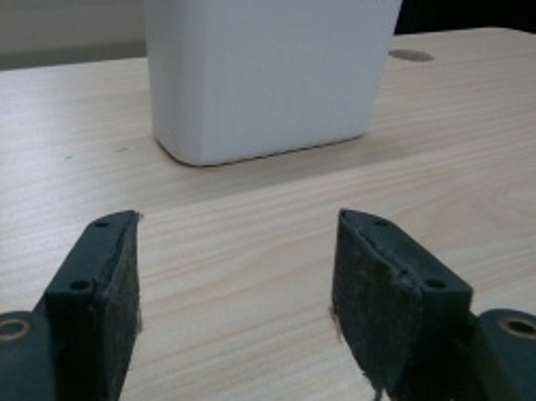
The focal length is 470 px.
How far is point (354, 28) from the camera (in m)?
0.260
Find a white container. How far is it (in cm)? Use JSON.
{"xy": [269, 26], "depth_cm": 23.7}
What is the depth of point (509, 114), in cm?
36.6
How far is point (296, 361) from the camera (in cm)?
15.9
